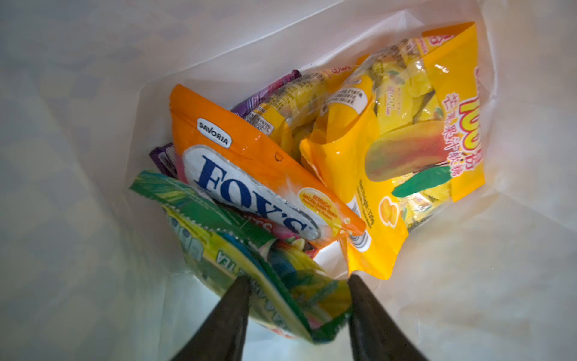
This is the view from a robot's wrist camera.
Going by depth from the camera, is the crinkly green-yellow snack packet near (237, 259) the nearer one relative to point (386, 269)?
yep
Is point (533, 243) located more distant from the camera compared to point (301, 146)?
yep
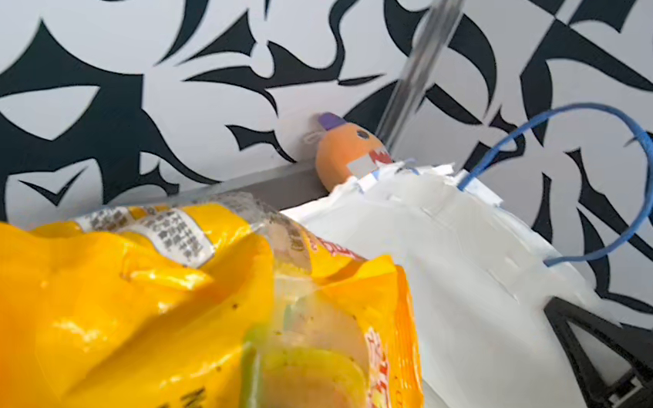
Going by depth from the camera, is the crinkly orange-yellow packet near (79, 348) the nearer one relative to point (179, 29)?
yep
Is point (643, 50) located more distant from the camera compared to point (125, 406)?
yep
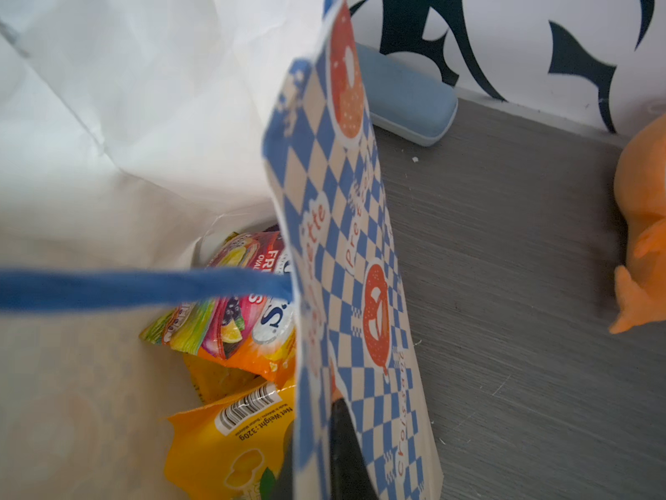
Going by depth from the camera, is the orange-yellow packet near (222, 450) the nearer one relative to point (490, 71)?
yep
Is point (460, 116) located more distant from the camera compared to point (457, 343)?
yep
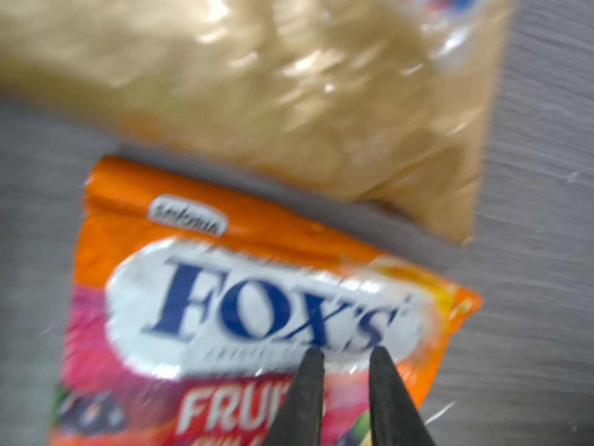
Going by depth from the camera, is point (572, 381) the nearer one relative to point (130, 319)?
nope
